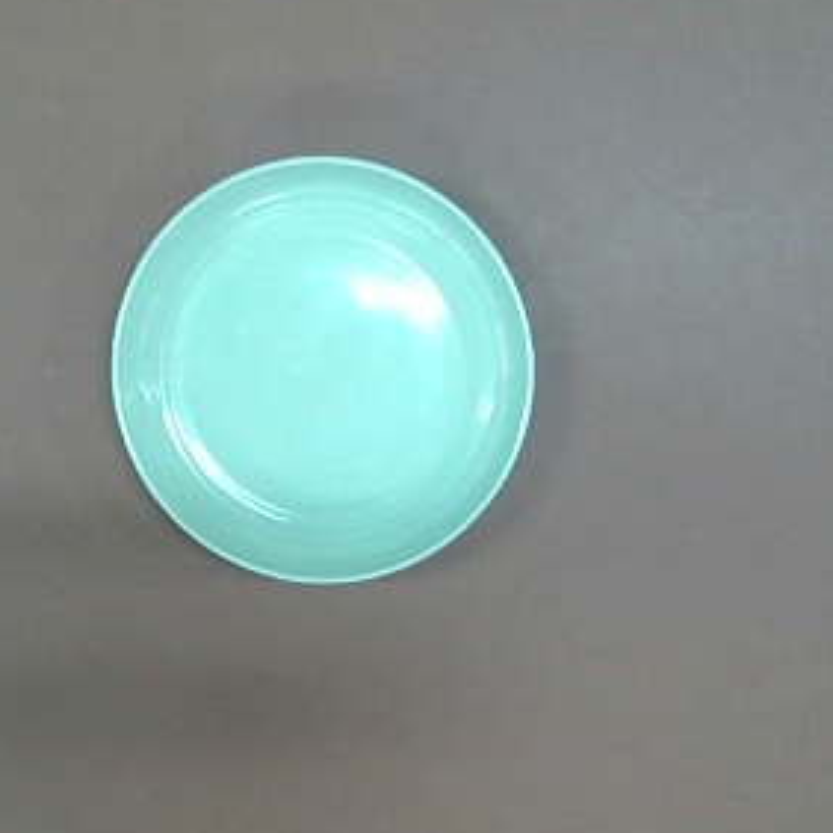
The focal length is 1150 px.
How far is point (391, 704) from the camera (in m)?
0.589
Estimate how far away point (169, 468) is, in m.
0.554
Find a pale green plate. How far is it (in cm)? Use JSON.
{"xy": [320, 338], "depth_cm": 55.2}
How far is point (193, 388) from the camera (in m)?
0.556
